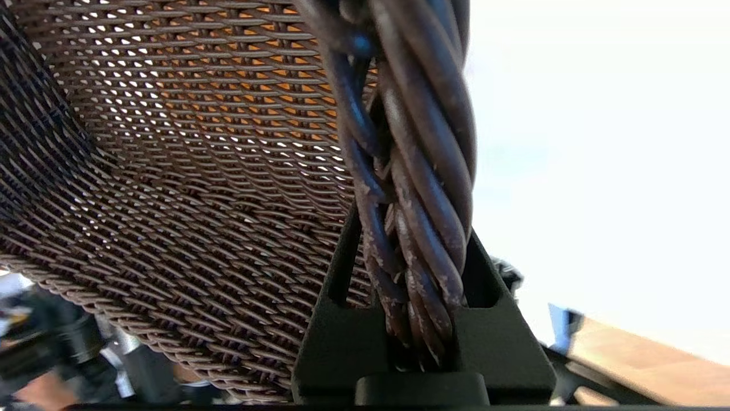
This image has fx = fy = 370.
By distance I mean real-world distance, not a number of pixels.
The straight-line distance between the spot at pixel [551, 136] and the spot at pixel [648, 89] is 81 millimeters.
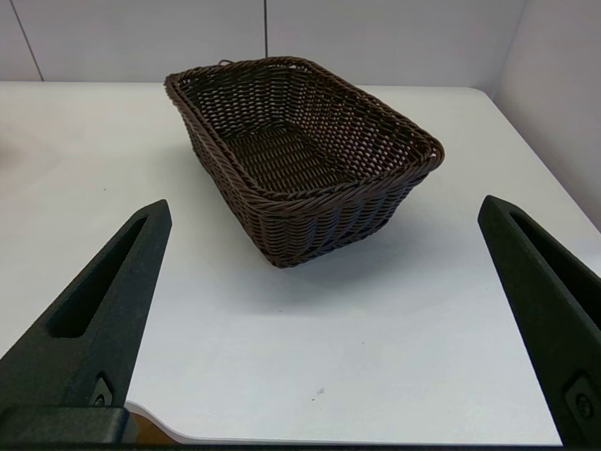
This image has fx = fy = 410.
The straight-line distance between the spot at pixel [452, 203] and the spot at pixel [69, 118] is 601 millimeters.
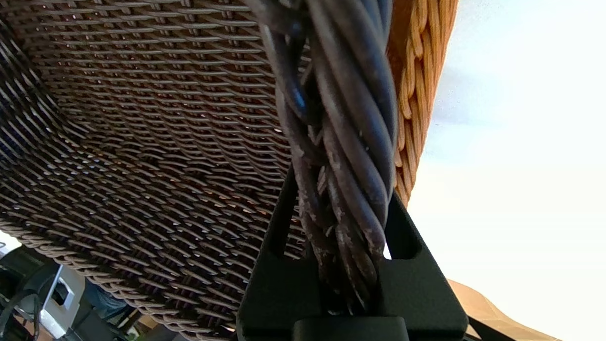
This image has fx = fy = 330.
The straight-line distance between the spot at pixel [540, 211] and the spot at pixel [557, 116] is 117 millimeters.
